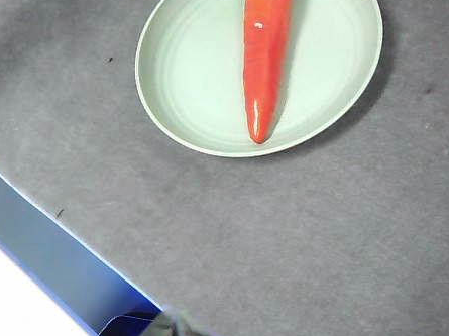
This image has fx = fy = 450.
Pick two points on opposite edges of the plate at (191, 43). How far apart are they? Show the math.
Actual span ≈ 19.3 cm
Edges: (135, 75), (371, 75)
Apparent span = 371 - 135 = 236 px
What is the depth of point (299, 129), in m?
0.359
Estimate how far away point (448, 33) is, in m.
0.354
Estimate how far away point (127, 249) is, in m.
0.381
